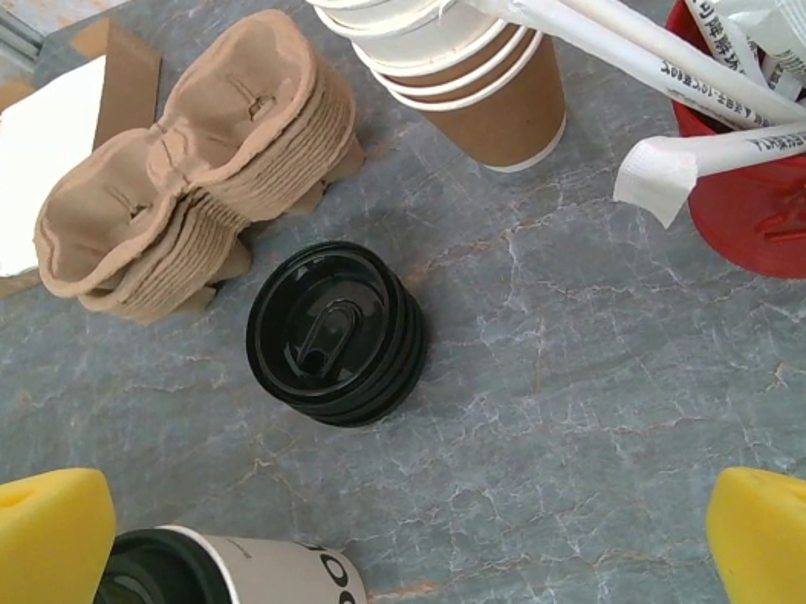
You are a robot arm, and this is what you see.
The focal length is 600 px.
Query: Robot gripper question: is the red cup more than 0.4 m from the fingertips in a straight line? Answer in JSON.
Result: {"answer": false}
Query: Vertically in the image, from the red cup to the top round black plastic lid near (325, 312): up or down? Answer in JSON.
Result: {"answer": "down"}
Query: Is the hand placed to the right of the top round black plastic lid? Answer in JSON.
Result: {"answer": true}
Query: Imagine the robot picked up the red cup and placed it at the top round black plastic lid. Would it have moved the object closer to the camera or farther from the camera? Answer in JSON.
Result: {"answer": "farther"}
